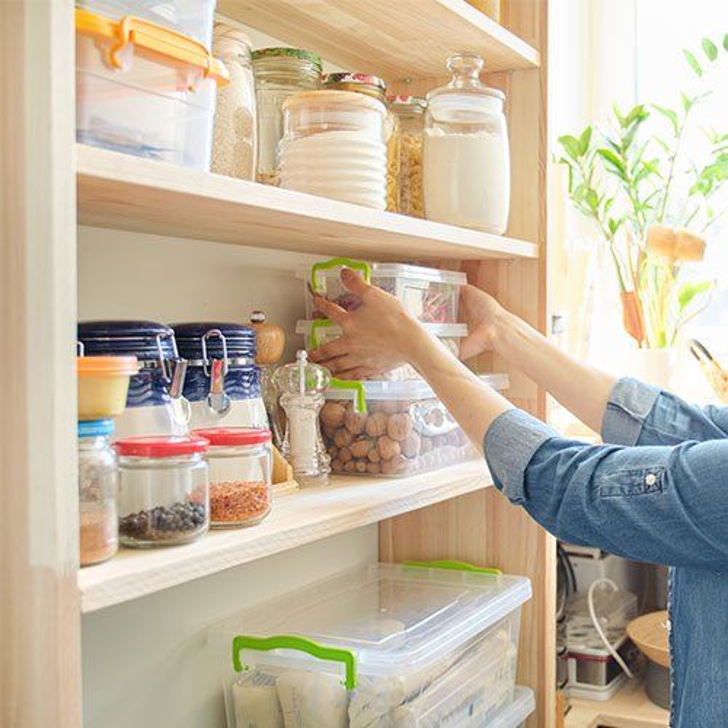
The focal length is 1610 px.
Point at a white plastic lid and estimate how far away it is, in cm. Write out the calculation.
Pixel: (385, 616)
Edges: (224, 628), (530, 596)
Span in the image = √((530 − 224)² + (628 − 596)²) = 308 px
Real span ≈ 38.4 cm
Distance from the camera = focal length × real span / span in the image = 1610 × 38.4 / 308 = 200.7 cm
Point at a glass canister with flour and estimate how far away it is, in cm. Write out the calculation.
Pixel: (466, 150)
Edges: (462, 54), (472, 227)
Span in the image = √((472 − 462)² + (227 − 54)²) = 173 px
Real span ≈ 21.5 cm
Distance from the camera = focal length × real span / span in the image = 1610 × 21.5 / 173 = 200.1 cm
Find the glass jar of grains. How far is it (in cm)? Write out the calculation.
Pixel: (235, 107)
Edges: (233, 28), (236, 176)
Span in the image = √((236 − 233)² + (176 − 28)²) = 148 px
Real span ≈ 15.6 cm
Distance from the camera = focal length × real span / span in the image = 1610 × 15.6 / 148 = 169.7 cm
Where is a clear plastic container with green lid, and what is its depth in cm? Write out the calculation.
Pixel: (274, 95)
Edges: (259, 181), (290, 48)
Span in the image = √((290 − 259)² + (181 − 48)²) = 137 px
Real span ≈ 15.4 cm
Distance from the camera = focal length × real span / span in the image = 1610 × 15.4 / 137 = 181.0 cm
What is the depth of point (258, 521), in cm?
163.9
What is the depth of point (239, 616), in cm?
193.5
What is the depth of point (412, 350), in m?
1.857
